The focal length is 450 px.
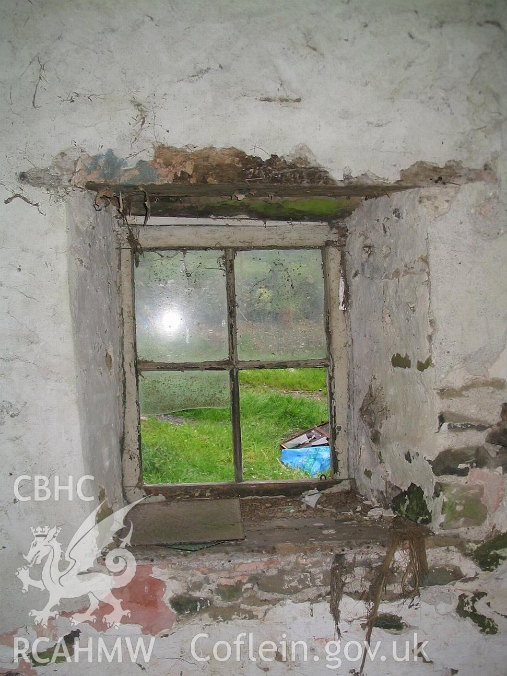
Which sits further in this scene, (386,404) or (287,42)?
(386,404)

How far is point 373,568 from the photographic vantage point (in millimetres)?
1308

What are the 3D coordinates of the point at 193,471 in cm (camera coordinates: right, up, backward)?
(-30, -68, -227)

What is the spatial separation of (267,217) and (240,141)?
42 cm

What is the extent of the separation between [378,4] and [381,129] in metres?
0.33

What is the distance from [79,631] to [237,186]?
4.33ft

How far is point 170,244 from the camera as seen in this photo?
1642mm

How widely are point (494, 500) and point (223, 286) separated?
3.68ft

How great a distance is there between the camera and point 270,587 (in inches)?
50.8

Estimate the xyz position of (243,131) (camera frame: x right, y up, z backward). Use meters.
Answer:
(-0.03, 0.56, -1.23)

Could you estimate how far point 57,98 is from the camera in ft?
3.88

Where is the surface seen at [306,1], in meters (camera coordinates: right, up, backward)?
(0.14, 0.92, -1.22)

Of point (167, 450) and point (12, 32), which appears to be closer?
point (12, 32)

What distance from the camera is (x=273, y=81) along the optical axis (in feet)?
4.03

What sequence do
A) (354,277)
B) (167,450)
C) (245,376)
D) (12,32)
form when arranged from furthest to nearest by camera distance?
(245,376) → (167,450) → (354,277) → (12,32)

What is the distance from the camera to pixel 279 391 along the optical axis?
3.38 metres

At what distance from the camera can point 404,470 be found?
139 cm

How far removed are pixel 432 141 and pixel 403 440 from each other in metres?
0.87

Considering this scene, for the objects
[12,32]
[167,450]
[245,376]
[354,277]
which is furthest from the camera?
[245,376]

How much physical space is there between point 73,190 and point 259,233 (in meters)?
0.68

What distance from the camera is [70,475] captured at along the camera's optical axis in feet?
3.95

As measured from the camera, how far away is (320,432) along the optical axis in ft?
7.59

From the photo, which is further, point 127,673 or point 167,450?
point 167,450
